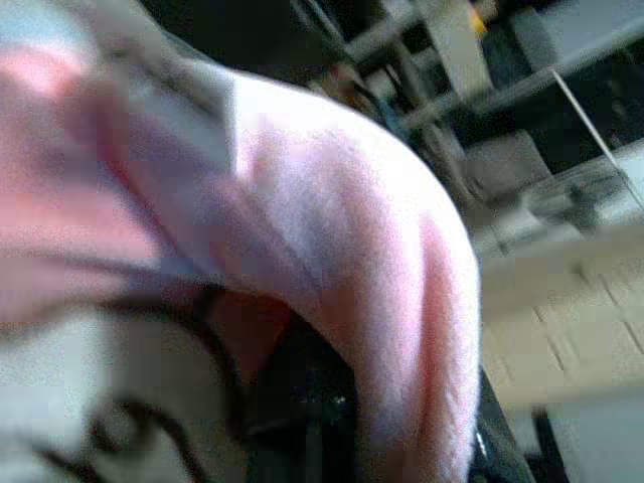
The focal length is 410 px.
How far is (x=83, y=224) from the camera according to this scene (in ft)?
0.24

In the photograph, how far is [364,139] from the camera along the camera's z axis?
0.07 metres

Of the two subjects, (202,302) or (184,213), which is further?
(202,302)

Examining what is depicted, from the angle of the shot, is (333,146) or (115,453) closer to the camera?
(333,146)

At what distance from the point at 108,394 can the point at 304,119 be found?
70 mm

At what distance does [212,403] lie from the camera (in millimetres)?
88

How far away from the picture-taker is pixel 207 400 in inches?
3.46

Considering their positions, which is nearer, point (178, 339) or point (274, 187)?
point (274, 187)

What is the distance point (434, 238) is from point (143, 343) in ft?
0.22

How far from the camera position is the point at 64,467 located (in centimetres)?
8.4

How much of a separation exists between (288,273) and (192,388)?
0.141 ft

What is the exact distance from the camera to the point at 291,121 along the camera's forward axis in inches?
2.67

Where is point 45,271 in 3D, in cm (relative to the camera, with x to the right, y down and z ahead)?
(-5.3, 0.6, 7.7)

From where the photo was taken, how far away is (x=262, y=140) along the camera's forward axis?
6.6 cm

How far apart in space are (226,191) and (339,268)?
0.02m

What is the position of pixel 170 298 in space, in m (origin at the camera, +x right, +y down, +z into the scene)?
(-0.033, 0.012, 0.088)

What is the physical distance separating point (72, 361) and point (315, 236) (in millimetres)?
62

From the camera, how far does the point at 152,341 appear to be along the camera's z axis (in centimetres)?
8.9

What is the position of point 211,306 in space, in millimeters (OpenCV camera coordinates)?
(-25, 14, 90)

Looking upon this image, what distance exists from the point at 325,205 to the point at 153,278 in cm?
4.1

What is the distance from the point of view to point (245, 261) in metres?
0.07
